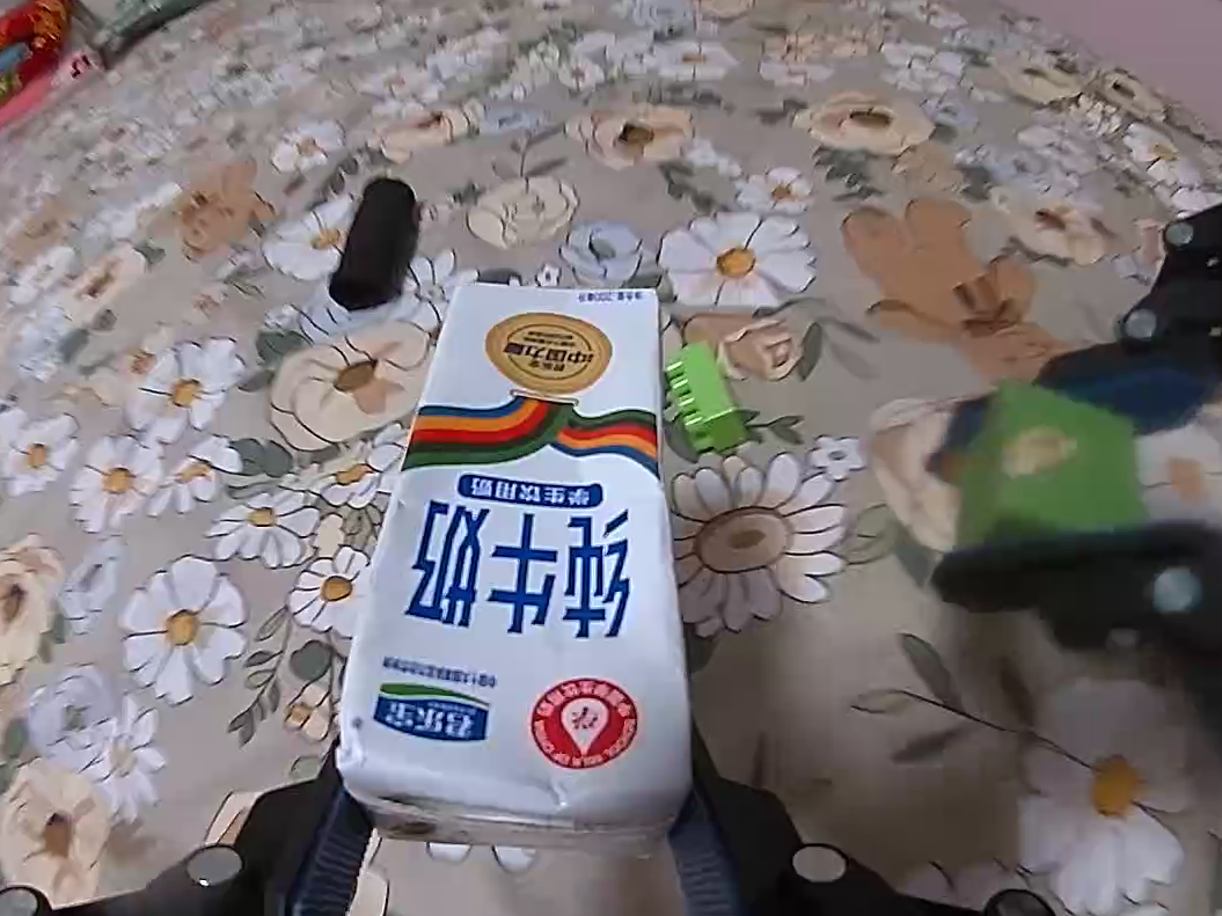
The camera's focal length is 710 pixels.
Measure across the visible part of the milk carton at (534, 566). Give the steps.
Physical span ≈ 4.7 cm
Endpoints: (373, 560), (671, 572)
Apparent span = √((671 − 373)² + (572 − 560)²) = 298 px
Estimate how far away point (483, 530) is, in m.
0.115
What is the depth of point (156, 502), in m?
0.326
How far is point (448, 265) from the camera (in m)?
0.370
